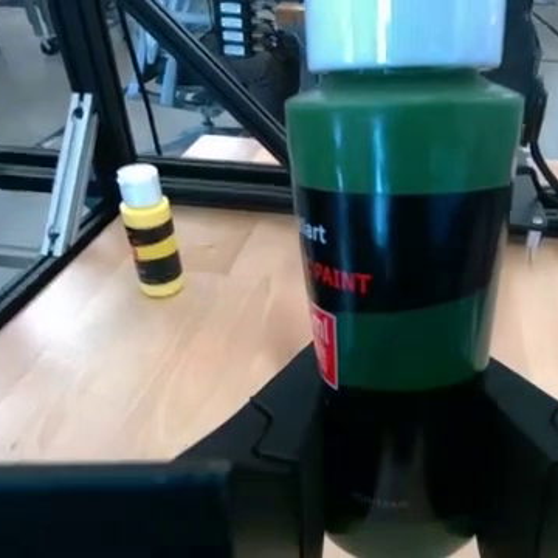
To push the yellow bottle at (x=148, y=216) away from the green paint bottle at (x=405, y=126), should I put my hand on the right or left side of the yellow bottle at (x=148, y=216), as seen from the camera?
right
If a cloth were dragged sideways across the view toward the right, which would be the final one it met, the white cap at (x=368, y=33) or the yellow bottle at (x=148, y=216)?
the white cap
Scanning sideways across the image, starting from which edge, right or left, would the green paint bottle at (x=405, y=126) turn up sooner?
right
